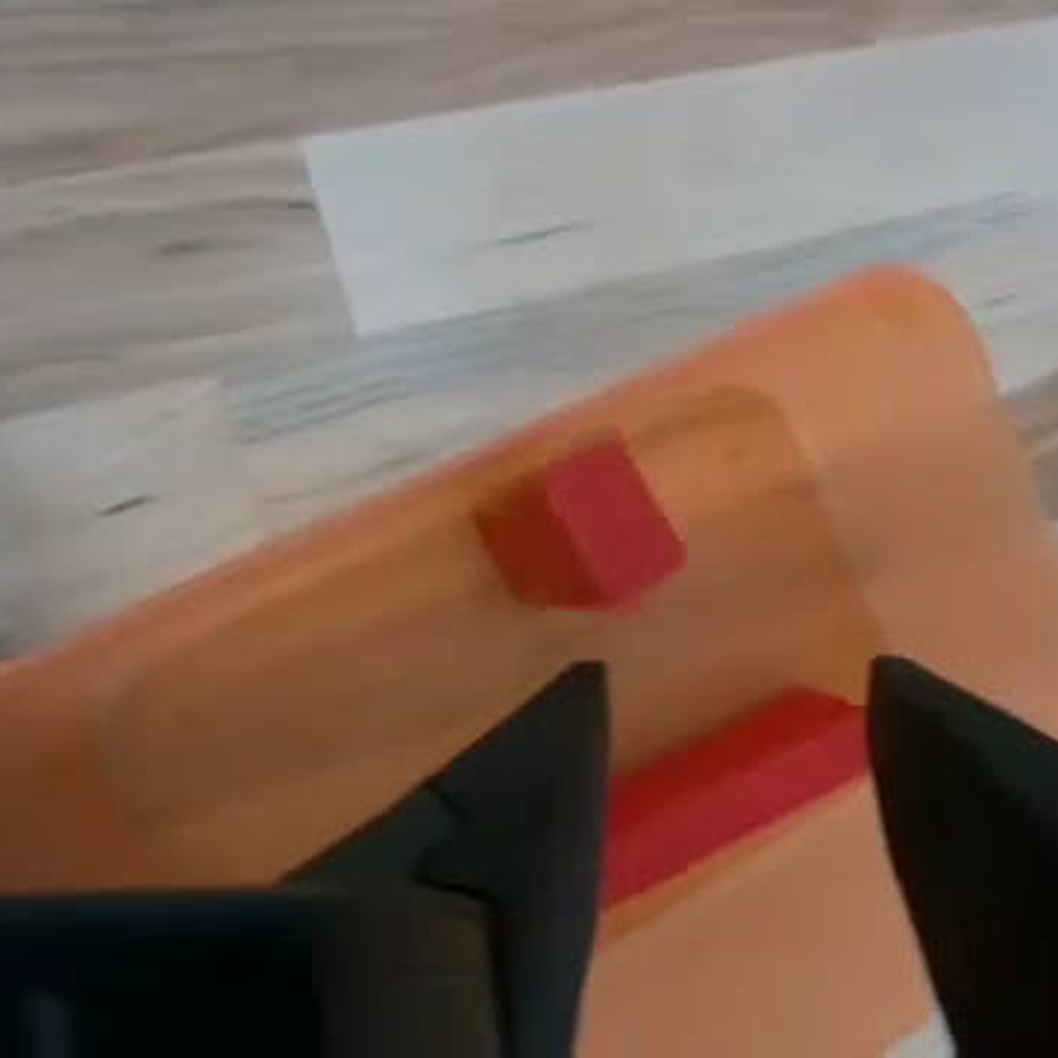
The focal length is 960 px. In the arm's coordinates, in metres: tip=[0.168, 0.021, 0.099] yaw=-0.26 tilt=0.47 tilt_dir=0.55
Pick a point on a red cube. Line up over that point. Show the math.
Red cube: pixel (580, 527)
Spot straight below the gripper: (537, 619)
Gap right in the image: about 0.001 m
Gap up in the image: about 0.021 m
Image right, in the arm's axes = (cos(yaw), sin(yaw)) = (cos(-0.26), sin(-0.26)) = (0.966, -0.257)
Image up, in the arm's axes = (-sin(yaw), cos(yaw)) = (0.257, 0.966)
Move = gap right * image right + gap up * image up = 0.001 * (0.966, -0.257) + 0.021 * (0.257, 0.966) = (0.006, 0.020) m
Goal = tip + move = (0.168, 0.021) + (0.006, 0.020) = (0.174, 0.041) m
Length of the move = sqrt(0.006^2 + 0.020^2) = 0.021 m
Lined up to begin with (within 0.02 m)? 0.021 >= 0.02, so no
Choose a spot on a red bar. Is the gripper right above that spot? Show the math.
Red bar: pixel (712, 792)
Spot straight below the gripper: (537, 619)
Gap right in the image: about 0.032 m
Gap up in the image: about -0.036 m
Image right, in the arm's axes = (cos(yaw), sin(yaw)) = (cos(-0.26), sin(-0.26)) = (0.966, -0.257)
Image up, in the arm's axes = (-sin(yaw), cos(yaw)) = (0.257, 0.966)
Move = gap right * image right + gap up * image up = 0.032 * (0.966, -0.257) + (-0.036) * (0.257, 0.966) = (0.022, -0.043) m
Goal = tip + move = (0.168, 0.021) + (0.022, -0.043) = (0.190, -0.022) m
Length of the move = sqrt(0.022^2 + (-0.043)^2) = 0.048 m
Lined up (within 0.02 m)? 0.048 >= 0.02, so no
